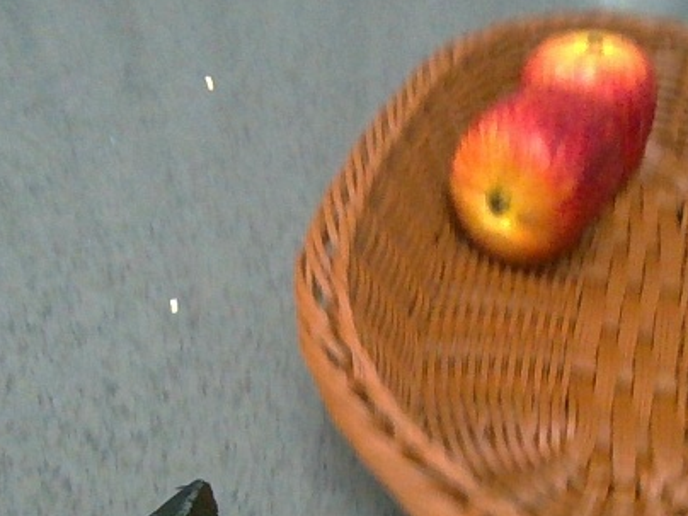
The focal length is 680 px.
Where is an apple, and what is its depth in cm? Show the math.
Position in the image: (537, 164)
Opposite edges: (474, 242), (590, 102)
Apparent span = √((590 − 474)² + (242 − 102)²) = 182 px
Physical span ≈ 7.4 cm
Depth = focal length × physical span ÷ apparent span = 680 × 7.4 ÷ 182 = 27.6 cm
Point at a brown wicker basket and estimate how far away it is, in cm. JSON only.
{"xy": [596, 423], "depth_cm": 24.8}
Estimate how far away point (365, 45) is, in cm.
48.0
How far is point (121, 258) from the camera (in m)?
0.301
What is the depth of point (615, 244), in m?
0.321
